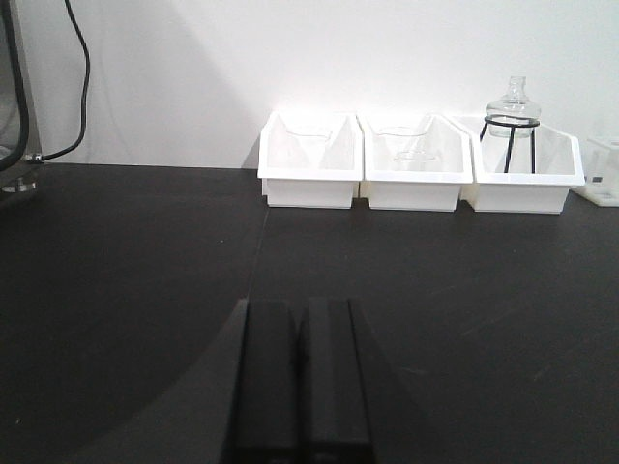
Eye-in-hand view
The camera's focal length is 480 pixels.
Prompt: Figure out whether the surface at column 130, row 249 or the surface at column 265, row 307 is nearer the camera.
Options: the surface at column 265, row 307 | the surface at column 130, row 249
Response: the surface at column 265, row 307

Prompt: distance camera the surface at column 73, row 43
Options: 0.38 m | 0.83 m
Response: 0.83 m

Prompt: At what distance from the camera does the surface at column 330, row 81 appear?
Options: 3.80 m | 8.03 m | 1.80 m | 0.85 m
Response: 0.85 m

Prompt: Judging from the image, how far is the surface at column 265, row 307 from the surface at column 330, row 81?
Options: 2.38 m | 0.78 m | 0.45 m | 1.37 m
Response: 0.78 m

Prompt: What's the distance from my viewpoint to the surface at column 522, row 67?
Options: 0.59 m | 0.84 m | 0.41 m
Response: 0.84 m

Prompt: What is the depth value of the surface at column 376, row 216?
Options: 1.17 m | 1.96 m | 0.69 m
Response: 0.69 m

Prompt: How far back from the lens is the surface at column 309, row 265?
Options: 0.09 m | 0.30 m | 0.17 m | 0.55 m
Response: 0.55 m

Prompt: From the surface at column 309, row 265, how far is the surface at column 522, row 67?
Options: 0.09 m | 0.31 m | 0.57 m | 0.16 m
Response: 0.57 m

